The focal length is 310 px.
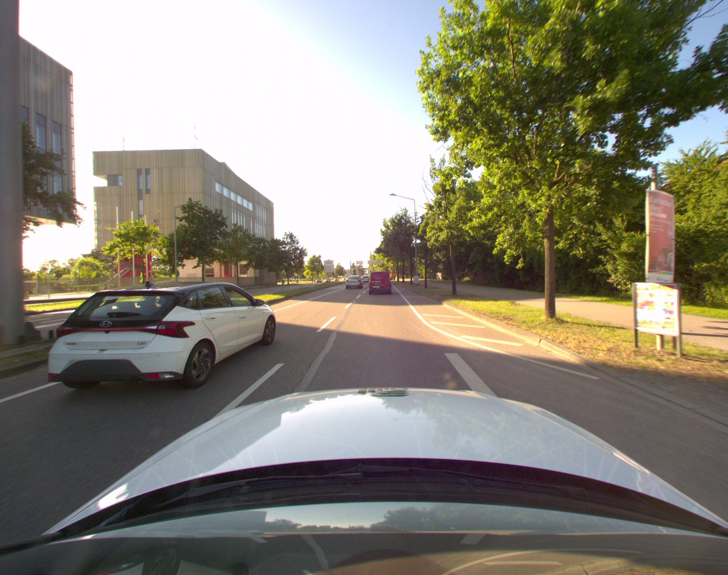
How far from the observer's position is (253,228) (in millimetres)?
74202

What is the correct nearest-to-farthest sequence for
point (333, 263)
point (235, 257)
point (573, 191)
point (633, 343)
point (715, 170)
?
point (633, 343) < point (573, 191) < point (715, 170) < point (235, 257) < point (333, 263)

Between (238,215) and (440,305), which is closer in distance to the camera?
(440,305)

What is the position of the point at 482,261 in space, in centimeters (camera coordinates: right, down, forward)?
(1124, -246, 2837)

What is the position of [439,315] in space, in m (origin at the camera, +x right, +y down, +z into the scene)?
(2.80, 1.00, 11.22)

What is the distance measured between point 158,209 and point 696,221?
63.5 metres

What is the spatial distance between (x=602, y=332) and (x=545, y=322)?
135cm

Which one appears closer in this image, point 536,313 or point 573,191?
point 573,191

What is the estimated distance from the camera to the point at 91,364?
3.24 m

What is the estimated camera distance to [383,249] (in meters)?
58.7

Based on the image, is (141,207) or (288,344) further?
(141,207)

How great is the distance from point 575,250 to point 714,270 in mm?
7163

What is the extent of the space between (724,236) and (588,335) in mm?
13224

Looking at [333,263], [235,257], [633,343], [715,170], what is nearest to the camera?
[633,343]

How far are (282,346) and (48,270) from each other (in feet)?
188

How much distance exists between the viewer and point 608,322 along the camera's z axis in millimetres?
8322

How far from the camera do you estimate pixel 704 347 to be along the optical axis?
5.69m

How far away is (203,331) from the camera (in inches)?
178

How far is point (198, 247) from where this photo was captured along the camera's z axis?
37.0 m

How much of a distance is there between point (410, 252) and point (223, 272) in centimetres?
5311

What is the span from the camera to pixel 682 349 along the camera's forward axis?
215 inches

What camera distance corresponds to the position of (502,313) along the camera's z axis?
10238 mm

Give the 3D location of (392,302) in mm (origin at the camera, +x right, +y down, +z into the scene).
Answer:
(1622, 779, 17025)
